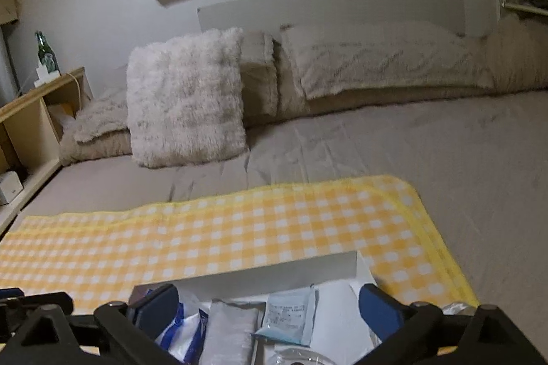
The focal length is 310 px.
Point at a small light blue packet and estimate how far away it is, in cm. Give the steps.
Position in the image: (290, 317)
Edges: (265, 309), (314, 318)
Size in pixels = √((314 − 265)² + (318 − 309)²) = 50 px
Actual size ≈ 6.3 cm
Distance = focal length × actual size ÷ size in pixels = 310 × 6.3 ÷ 50 = 39.1 cm
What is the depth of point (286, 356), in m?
0.312
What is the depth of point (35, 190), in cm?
80.3
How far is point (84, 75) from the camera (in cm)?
110.7
